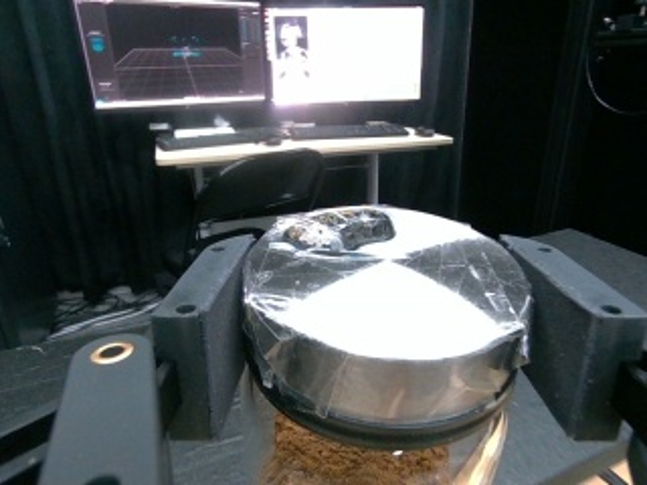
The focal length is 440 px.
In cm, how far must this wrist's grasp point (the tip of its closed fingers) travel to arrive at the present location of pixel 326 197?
187.5

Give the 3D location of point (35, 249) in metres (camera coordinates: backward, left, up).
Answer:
(-1.711, 1.123, -0.028)

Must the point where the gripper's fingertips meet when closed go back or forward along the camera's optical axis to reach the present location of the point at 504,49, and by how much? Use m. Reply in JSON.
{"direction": "forward", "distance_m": 1.142}

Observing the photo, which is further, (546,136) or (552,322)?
(546,136)

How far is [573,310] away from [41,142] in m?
2.054

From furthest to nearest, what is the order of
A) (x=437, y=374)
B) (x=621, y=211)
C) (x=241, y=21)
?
(x=241, y=21), (x=621, y=211), (x=437, y=374)

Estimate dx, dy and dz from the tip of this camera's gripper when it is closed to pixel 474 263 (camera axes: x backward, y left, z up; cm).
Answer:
(2.6, -1.8, 0.2)

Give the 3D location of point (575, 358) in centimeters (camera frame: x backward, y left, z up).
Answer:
(-7.2, -4.2, -1.9)

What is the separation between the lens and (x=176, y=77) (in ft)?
5.485

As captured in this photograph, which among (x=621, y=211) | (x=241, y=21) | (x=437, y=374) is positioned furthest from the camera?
(x=241, y=21)

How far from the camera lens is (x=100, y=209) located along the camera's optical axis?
188.0 centimetres

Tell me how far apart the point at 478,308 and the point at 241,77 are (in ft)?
6.072

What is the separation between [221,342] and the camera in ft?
0.253

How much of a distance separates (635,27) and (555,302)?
4.623 feet

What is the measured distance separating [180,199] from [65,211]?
45.7cm

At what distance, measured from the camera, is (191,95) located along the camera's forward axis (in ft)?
5.611

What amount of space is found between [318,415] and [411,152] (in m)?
2.134

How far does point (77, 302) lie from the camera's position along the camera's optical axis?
1899 millimetres

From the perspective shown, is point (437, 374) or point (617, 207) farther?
point (617, 207)

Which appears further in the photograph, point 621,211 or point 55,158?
point 55,158

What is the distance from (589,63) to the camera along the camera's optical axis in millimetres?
1205

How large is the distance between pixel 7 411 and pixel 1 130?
1719 mm

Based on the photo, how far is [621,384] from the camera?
69mm

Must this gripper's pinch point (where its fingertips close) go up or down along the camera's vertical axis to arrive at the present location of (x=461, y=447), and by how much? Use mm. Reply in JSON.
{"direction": "down", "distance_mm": 27}

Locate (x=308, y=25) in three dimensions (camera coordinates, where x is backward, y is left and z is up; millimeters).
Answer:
(-1738, 60, 866)

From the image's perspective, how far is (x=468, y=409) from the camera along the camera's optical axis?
68 millimetres

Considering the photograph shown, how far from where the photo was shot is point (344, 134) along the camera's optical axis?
5.535 feet
